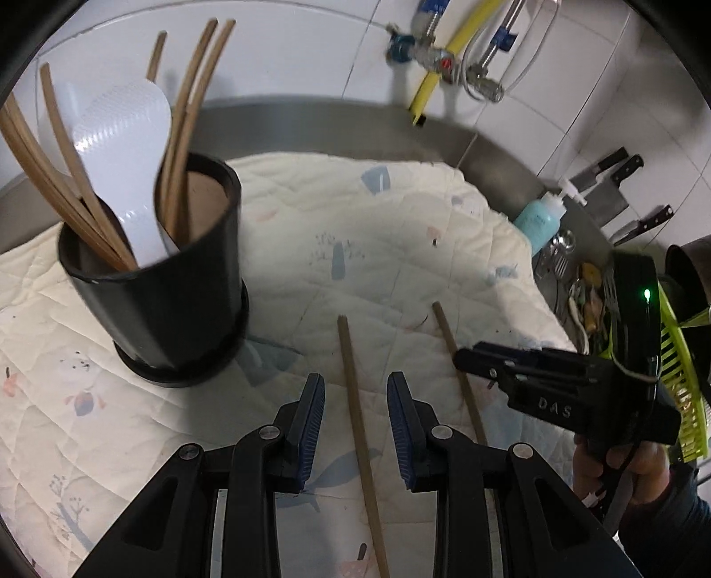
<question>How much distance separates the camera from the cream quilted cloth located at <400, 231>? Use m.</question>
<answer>0.304 m.</answer>
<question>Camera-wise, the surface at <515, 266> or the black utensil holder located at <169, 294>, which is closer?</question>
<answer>The black utensil holder located at <169, 294>.</answer>
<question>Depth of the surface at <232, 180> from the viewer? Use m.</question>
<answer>0.117 m.</answer>
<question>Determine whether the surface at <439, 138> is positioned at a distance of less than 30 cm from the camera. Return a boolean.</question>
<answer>False</answer>
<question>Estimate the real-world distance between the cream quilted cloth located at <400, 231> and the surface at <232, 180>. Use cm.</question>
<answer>22.0 cm.</answer>
